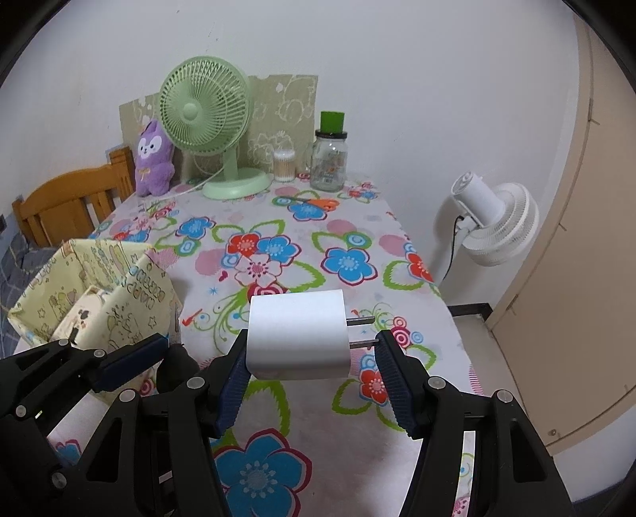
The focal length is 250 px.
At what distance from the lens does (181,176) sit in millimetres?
614

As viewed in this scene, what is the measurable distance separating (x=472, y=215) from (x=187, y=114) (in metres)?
0.735

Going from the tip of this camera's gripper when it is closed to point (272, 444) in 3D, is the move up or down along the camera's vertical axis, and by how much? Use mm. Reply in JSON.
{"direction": "down", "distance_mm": 109}

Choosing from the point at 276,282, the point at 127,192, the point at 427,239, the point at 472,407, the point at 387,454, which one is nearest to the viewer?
the point at 472,407

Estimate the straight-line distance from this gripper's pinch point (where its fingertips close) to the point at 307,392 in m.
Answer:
0.109

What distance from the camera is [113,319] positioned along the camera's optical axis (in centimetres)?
14.9

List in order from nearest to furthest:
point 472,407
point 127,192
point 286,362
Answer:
point 472,407 < point 286,362 < point 127,192

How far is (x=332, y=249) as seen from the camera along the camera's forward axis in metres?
0.376

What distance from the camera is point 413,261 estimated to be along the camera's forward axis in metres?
0.367

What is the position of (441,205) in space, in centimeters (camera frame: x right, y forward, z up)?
(42.7, 73.3, 22.7)

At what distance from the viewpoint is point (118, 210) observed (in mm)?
477

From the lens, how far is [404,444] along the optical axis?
0.551ft

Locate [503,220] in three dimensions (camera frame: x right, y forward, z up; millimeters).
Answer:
(511, 511, 143)

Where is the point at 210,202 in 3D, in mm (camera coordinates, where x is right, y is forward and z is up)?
(-233, 490, 154)

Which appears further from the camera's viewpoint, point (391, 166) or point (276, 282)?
point (391, 166)

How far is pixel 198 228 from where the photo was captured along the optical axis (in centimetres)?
41.1

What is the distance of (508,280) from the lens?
39.60 inches

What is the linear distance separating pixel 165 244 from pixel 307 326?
374mm

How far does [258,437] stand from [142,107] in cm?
80.9

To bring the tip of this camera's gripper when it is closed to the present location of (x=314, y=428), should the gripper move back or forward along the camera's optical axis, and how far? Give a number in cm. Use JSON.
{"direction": "forward", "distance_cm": 5.2}

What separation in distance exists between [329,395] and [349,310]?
0.108m

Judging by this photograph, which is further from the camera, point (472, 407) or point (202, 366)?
point (202, 366)

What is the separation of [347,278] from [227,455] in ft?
0.836

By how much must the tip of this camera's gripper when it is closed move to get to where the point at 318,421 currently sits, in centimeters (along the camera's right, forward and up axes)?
(0.1, 5.8, -9.4)

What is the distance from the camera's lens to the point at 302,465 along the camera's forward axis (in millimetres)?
155

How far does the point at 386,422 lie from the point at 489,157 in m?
0.845

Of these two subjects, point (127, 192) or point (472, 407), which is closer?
point (472, 407)
